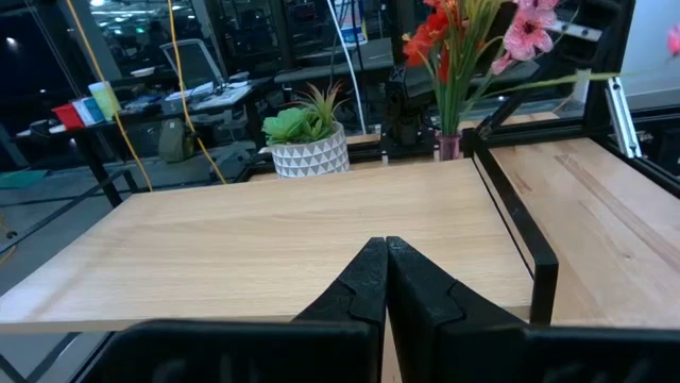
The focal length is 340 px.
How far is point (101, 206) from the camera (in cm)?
278.2
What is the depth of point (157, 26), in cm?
329.9
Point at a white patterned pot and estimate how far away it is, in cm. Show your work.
Position in the image: (315, 159)
Edge pixels: (274, 161), (347, 145)
Apparent size = sqrt((347 - 274)^2 + (161 - 145)^2) = 75 px
Real size ≈ 12.7 cm
Distance from the camera = focal length * real size / apparent size = 340 * 12.7 / 75 = 57.6 cm
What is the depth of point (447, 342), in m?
0.054
